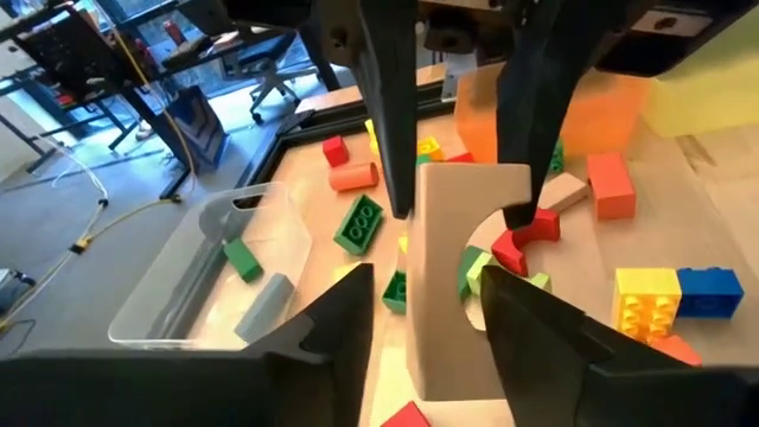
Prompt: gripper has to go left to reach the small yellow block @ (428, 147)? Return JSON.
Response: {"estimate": false}

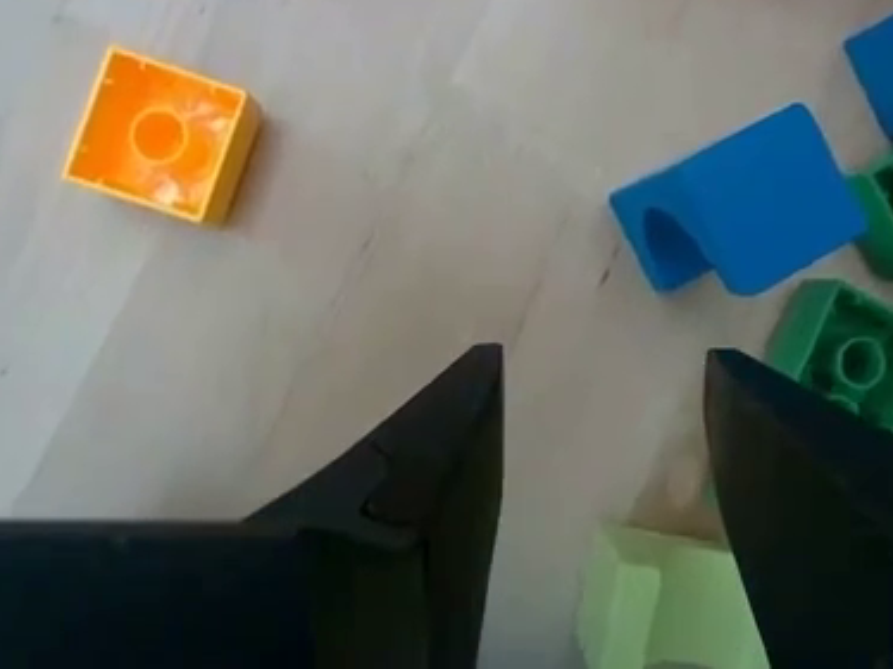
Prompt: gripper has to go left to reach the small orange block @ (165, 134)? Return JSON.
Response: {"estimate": true}

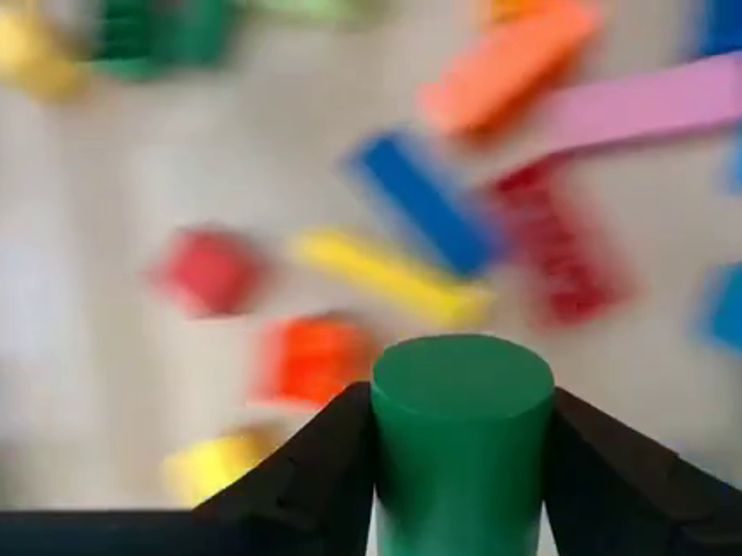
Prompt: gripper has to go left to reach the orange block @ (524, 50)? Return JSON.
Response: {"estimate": false}

